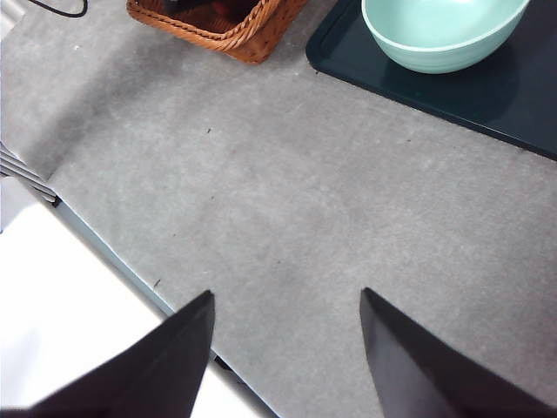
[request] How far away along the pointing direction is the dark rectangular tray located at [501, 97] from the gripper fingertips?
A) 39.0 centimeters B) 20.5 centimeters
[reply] B) 20.5 centimeters
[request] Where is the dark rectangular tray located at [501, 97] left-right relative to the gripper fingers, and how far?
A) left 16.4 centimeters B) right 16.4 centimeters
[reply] B) right 16.4 centimeters
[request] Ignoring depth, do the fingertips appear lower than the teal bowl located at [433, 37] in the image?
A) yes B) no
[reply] A) yes
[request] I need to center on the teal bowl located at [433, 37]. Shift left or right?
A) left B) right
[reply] B) right
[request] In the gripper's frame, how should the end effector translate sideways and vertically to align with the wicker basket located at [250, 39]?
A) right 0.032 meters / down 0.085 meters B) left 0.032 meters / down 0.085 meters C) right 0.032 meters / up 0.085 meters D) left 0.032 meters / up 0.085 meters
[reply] D) left 0.032 meters / up 0.085 meters
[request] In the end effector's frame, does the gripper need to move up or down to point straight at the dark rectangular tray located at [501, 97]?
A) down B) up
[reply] B) up
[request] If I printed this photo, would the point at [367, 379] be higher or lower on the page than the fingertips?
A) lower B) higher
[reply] A) lower
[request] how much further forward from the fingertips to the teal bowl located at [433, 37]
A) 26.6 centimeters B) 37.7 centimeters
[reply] A) 26.6 centimeters
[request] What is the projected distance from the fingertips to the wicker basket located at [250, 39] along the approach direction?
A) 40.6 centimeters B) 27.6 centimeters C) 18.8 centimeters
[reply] B) 27.6 centimeters
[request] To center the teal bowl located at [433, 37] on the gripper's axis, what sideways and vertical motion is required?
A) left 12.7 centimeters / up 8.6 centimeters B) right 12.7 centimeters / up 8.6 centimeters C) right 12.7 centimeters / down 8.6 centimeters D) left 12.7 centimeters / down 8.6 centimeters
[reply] B) right 12.7 centimeters / up 8.6 centimeters
